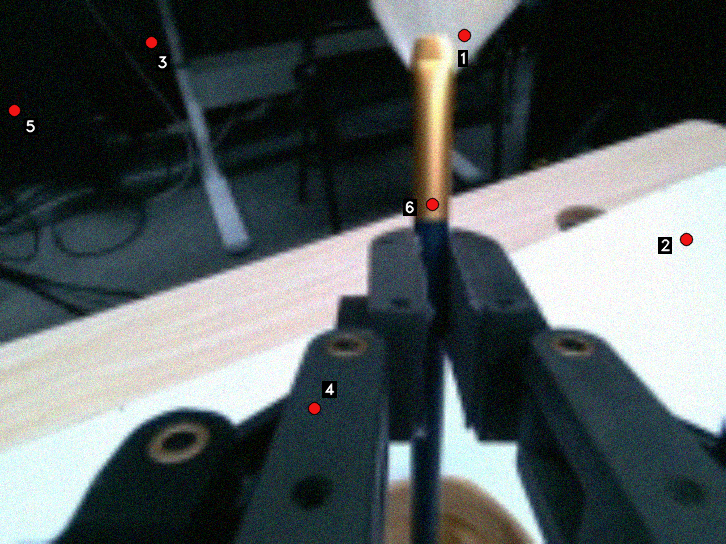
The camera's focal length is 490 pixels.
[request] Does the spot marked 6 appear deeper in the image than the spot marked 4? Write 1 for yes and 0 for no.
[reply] 1
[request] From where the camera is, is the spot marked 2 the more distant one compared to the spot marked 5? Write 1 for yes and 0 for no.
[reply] 0
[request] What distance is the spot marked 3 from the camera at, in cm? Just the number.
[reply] 145.9
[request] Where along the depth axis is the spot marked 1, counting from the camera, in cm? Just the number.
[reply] 9.6
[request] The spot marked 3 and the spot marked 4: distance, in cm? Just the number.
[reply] 166.7
